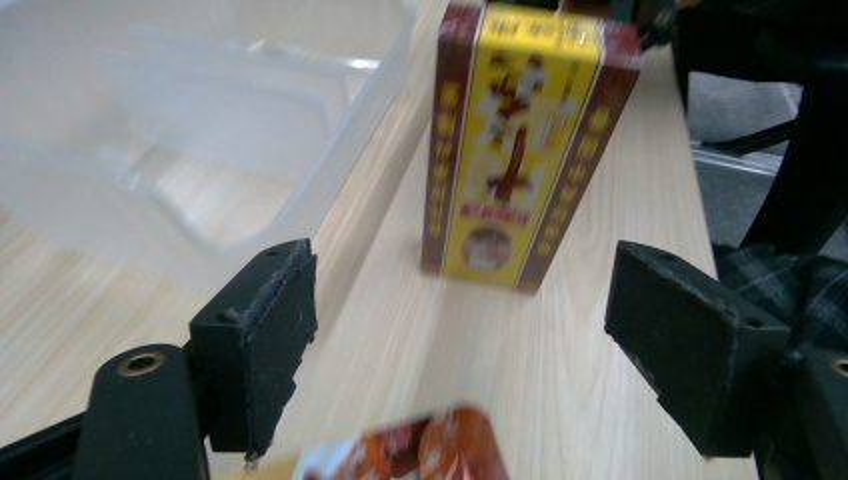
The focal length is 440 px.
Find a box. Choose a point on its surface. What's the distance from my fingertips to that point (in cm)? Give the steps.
Where the fingertips would meet: at (461, 269), depth ≈ 11.4 cm
Box: at (537, 67), depth ≈ 12.8 cm
Forward = object depth − fingertip depth = 12.8 − 11.4 = 1.4 cm
Right of the fingertips ≈ 2.4 cm
Down from the fingertips ≈ -5.9 cm
Distance = √(forward² + right² + down²) = √(1.4² + 2.4² + (-5.9)²) = 6.5 cm
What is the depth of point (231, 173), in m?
0.253
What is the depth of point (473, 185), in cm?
16.8
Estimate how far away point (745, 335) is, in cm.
6.5
